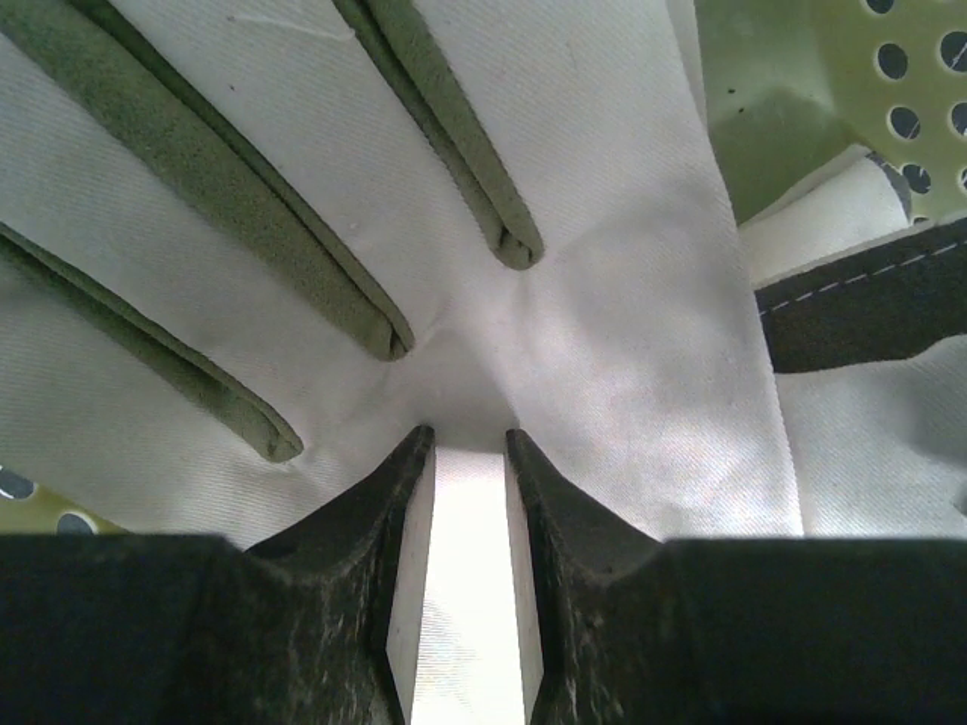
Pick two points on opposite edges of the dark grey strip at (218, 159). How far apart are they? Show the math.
Physical size ≈ 1.3 cm
Edge pixels: (182, 198), (240, 136)
Size in pixels = sqrt((240 - 182)^2 + (198 - 136)^2) = 85 px
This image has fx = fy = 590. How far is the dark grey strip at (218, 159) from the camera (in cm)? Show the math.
Distance = focal length * physical size / size in pixels = 590 * 1.3 / 85 = 9.0 cm
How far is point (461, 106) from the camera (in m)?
0.090
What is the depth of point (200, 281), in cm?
10.1
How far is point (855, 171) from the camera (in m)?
0.136
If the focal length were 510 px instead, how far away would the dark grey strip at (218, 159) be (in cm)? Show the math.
Distance = focal length * physical size / size in pixels = 510 * 1.3 / 85 = 7.8 cm
